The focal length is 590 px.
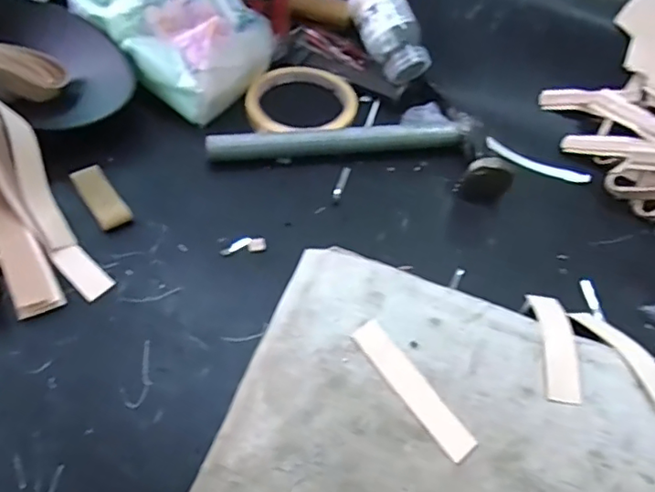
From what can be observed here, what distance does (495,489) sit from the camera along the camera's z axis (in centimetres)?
29.7

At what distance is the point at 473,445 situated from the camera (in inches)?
12.21

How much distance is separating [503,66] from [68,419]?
0.454 meters

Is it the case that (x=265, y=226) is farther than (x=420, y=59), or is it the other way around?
(x=420, y=59)

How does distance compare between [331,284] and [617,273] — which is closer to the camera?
[331,284]

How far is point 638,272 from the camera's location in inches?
16.84

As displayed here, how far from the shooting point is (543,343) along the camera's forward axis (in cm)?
34.8

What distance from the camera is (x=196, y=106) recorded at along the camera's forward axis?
0.473 m

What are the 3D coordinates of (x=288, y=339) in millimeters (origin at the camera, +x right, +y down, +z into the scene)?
(-23, 55, 341)

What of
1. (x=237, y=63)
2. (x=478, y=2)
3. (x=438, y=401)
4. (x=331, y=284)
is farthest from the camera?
(x=478, y=2)

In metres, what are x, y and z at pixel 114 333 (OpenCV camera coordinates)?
(-0.132, 0.054, 0.363)

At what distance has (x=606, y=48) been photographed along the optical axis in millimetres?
510

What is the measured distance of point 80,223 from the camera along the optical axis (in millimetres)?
410

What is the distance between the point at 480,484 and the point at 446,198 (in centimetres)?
22.8

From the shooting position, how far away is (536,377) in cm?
33.9

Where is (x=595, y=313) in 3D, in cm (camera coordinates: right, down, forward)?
(18.2, 4.6, 39.8)

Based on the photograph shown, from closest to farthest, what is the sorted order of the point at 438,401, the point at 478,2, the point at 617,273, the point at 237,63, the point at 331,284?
the point at 438,401 < the point at 331,284 < the point at 617,273 < the point at 237,63 < the point at 478,2

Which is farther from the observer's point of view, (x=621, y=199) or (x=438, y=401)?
(x=621, y=199)

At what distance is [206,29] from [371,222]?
0.195 m

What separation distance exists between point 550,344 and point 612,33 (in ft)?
1.024

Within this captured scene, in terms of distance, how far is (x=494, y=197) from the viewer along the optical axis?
45.9 centimetres

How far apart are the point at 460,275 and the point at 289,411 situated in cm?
16.6

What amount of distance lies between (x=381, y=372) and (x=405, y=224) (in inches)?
5.65
